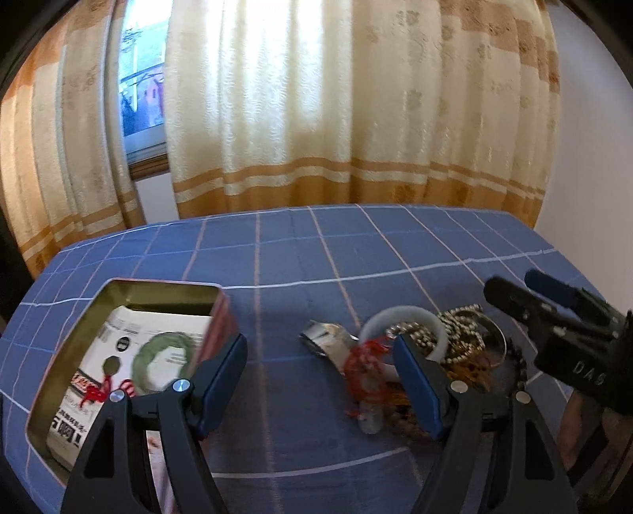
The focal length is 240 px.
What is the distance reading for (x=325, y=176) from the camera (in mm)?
753

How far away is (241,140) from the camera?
0.572 m

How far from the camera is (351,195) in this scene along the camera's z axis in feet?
2.612

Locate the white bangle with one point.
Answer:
(403, 314)

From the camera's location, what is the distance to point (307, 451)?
12.6cm

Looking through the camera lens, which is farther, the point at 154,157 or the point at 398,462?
the point at 154,157

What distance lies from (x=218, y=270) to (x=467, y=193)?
105.8 centimetres

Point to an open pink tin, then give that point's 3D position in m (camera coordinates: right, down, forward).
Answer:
(118, 286), at (-0.211, 0.014, 0.192)

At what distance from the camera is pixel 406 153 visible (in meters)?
0.705

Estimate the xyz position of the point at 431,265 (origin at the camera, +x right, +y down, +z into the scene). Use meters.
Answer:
(0.146, -0.009, 0.292)

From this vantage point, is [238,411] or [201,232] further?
[201,232]

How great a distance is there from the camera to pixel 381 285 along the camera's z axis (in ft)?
0.858

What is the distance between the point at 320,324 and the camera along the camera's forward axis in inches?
7.85

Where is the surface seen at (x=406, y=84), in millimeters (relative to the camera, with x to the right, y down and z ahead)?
(279, -602, 564)

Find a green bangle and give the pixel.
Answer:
[158, 356]

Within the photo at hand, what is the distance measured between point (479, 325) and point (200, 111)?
795 millimetres

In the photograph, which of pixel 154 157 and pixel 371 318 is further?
pixel 154 157

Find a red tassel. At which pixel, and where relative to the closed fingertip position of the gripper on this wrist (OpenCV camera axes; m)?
(364,363), offset (0.031, 0.027, 0.026)

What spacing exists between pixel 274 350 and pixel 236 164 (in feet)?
1.895

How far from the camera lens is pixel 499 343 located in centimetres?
17.2

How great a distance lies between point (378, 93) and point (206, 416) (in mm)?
827
